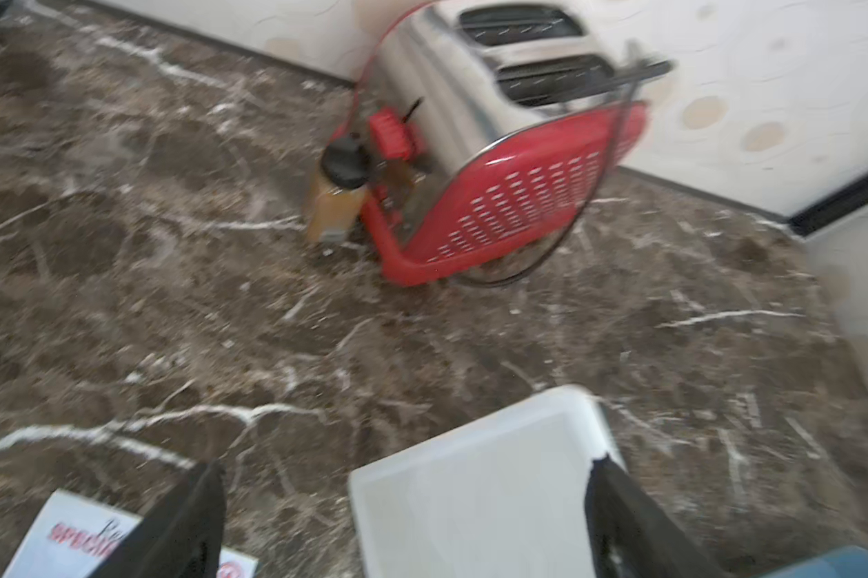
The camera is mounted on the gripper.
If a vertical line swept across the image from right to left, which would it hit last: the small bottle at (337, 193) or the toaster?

the small bottle

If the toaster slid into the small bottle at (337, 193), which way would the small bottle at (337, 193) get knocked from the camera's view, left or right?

left

